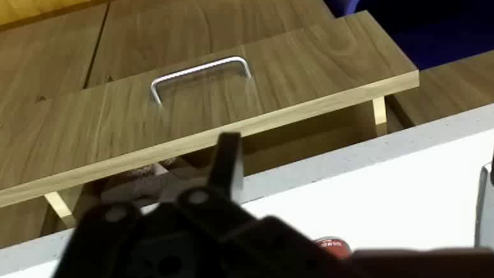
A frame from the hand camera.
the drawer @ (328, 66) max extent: 440 mm
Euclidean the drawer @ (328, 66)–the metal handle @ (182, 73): 162 mm
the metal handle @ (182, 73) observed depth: 527 mm
